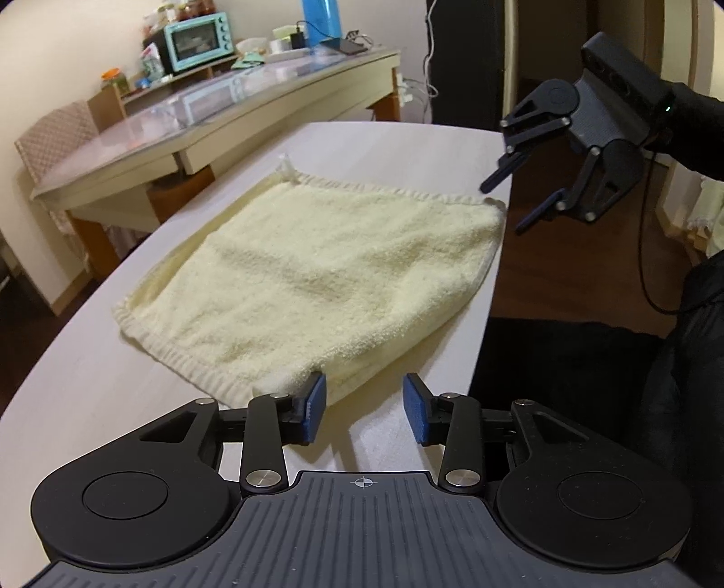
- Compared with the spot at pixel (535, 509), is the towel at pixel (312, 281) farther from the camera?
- yes
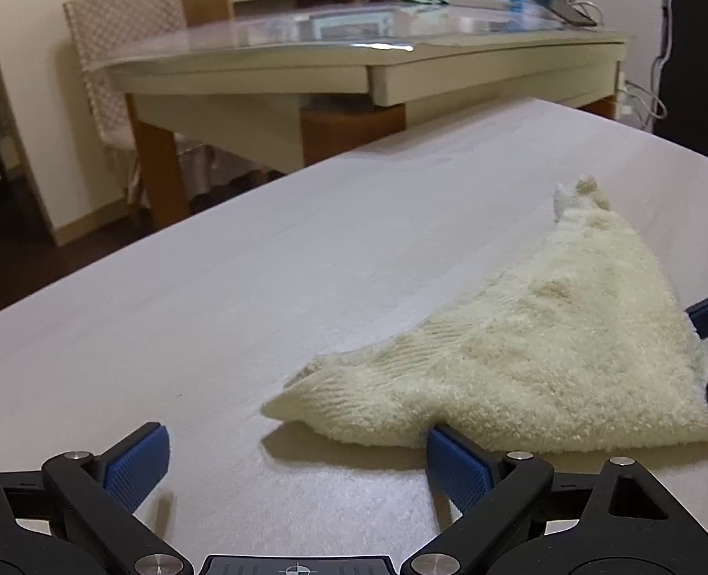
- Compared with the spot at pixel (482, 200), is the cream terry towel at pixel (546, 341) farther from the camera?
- no
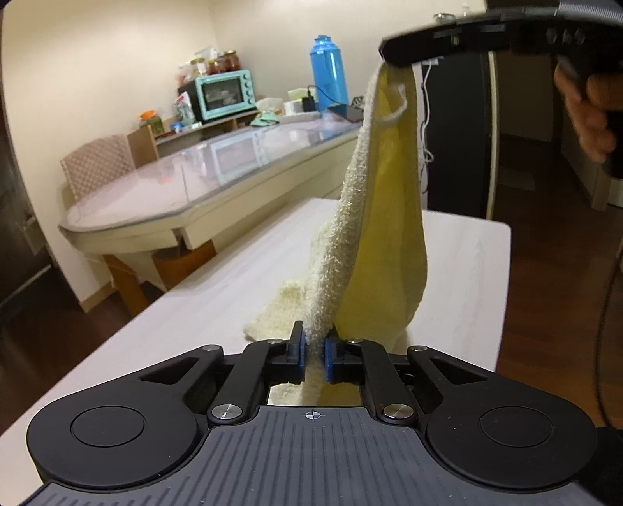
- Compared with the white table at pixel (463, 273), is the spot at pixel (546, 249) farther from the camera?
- yes
